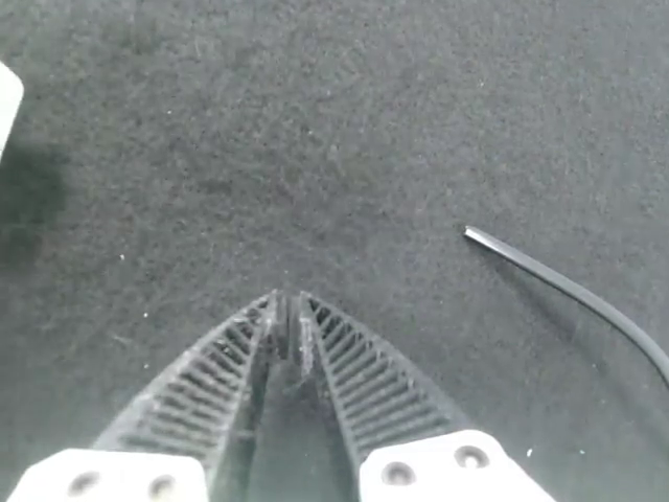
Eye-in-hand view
- Between the spot at (558, 370) and the spot at (203, 439), what's closest to the camera?
= spot at (203, 439)
- Between the spot at (647, 53) and the spot at (267, 38), what's closest to the camera?
= spot at (267, 38)
- Distance of the spot at (522, 303) from the lens? Measure in centimeters. Leave out the unit.
= 16.1
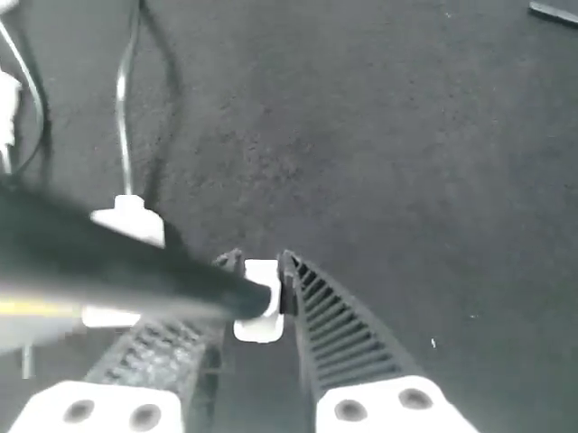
- Between the spot at (553, 57) and the spot at (70, 59), what's closest to the camera?
= spot at (553, 57)
- Distance of the spot at (260, 105) from the lens? Measure in centimeters. Leave out the unit.
= 20.0
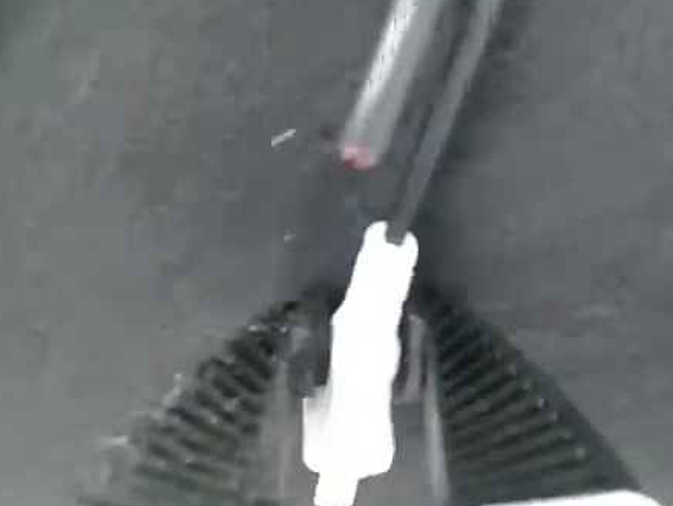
- Between the spot at (549, 131) and the small white plug @ (359, 388), what's closest to the camera?
= spot at (549, 131)
- Distance of the spot at (476, 471) from the lens? Measure in centimeters. Leave out the unit.
= 8.8
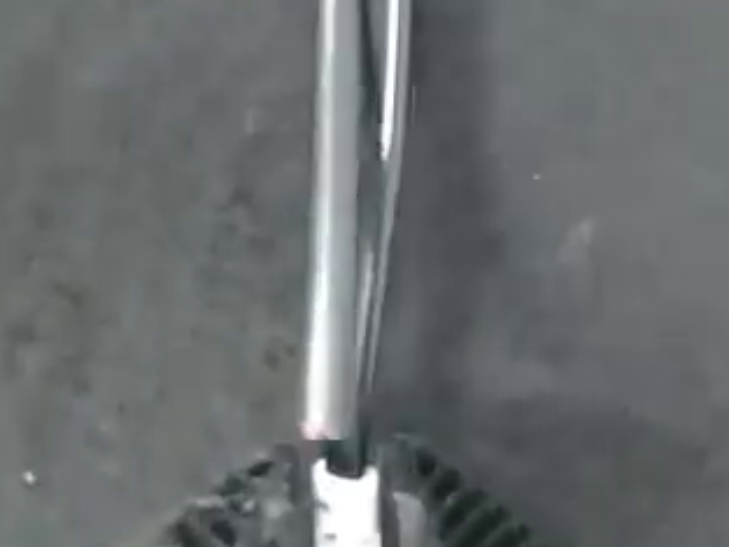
- Between the spot at (45, 485) and the spot at (401, 101), what's closest to the camera?
= spot at (401, 101)
- Distance of the spot at (57, 301) from the lens? Measure in centimeters. Leave out the unit.
= 13.1
